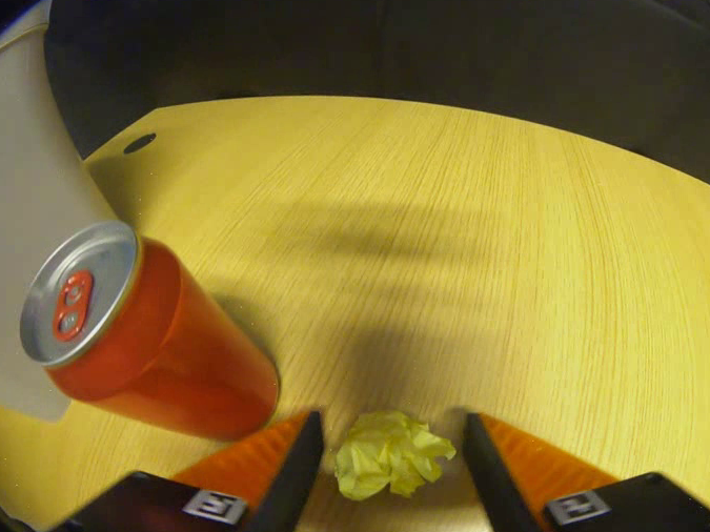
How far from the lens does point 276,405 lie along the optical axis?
15.0 cm

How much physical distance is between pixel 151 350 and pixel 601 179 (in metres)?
0.339

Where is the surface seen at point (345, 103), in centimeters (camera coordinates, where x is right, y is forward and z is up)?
(-1.5, 35.6, 21.9)

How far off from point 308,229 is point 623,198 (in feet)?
0.875

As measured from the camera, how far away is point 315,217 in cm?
23.4

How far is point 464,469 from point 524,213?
0.190 meters

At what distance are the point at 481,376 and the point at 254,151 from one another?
0.982 feet

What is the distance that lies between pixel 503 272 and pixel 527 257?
0.024 meters

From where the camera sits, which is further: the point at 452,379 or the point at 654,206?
the point at 654,206

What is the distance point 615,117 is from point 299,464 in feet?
1.361

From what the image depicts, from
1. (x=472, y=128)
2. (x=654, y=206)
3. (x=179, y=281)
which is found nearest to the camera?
(x=179, y=281)

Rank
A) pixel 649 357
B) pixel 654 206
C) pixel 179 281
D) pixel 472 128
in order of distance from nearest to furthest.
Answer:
pixel 179 281 → pixel 649 357 → pixel 654 206 → pixel 472 128

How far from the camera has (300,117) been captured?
344 millimetres

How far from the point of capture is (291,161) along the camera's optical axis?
0.285m

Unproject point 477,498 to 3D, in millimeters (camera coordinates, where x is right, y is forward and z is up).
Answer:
(53, 109, -119)

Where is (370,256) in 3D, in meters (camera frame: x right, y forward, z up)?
(0.010, 0.206, 0.007)

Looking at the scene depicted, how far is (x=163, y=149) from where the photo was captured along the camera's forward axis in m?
0.371

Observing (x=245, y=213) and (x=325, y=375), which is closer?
(x=325, y=375)

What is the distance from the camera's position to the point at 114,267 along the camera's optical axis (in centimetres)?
7.8

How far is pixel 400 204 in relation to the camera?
23.2 cm

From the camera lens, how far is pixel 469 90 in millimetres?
305

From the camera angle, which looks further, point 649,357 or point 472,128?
point 472,128

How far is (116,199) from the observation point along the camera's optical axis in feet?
1.023
